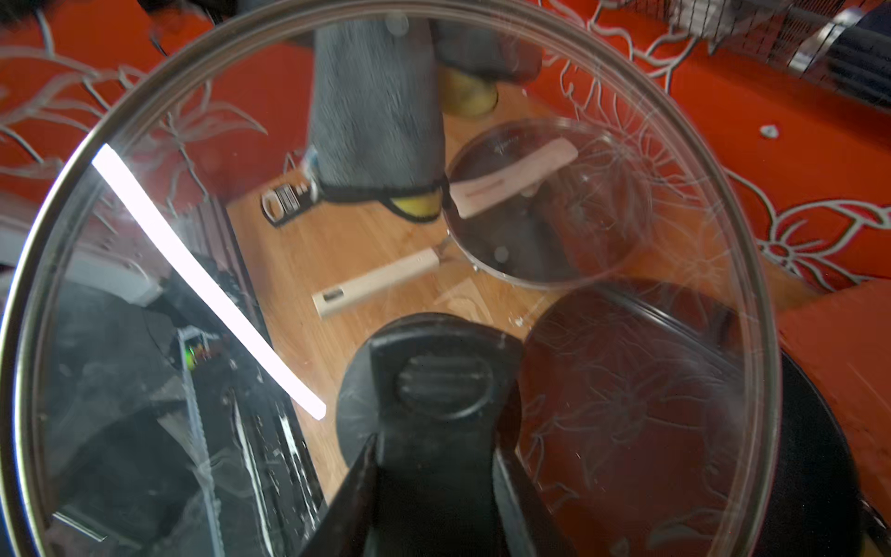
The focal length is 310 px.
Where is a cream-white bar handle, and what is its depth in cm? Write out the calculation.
Location: (335, 298)
Endpoints: (315, 307), (439, 257)
Span in pixels = √((439 − 315)² + (307 − 257)²) = 134 px
True span ≈ 16.8 cm
Depth = focal length × true span / span in pixels = 310 × 16.8 / 134 = 38.9 cm
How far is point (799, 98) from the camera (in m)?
0.388
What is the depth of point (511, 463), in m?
0.079
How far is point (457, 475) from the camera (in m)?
0.077
